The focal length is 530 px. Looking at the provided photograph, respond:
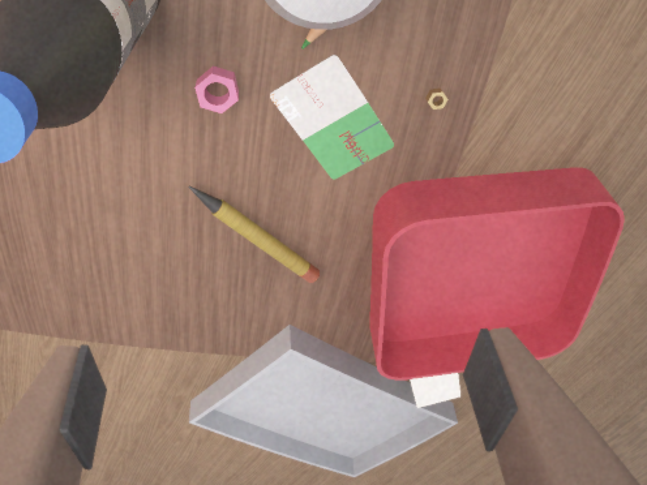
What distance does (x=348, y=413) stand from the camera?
0.624m

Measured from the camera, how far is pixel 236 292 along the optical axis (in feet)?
1.551

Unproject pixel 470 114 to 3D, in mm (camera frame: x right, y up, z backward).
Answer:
(109, 92, -374)

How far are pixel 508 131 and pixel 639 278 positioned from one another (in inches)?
11.04

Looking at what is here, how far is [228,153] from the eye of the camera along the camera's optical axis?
377 mm

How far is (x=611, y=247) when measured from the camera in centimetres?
41.6

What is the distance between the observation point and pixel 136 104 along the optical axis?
1.126ft

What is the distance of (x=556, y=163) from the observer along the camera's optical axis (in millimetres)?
412

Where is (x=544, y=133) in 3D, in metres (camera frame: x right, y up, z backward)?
(0.176, 0.083, -0.392)

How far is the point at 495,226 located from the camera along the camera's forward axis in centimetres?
44.5

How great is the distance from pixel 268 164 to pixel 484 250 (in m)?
0.210

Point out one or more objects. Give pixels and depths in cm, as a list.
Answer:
- nut (217, 101): 34.1 cm
- card (333, 117): 36.6 cm
- bottle (55, 47): 16.9 cm
- marker (258, 236): 41.5 cm
- tray (485, 265): 47.5 cm

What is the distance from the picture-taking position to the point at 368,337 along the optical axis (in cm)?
53.1
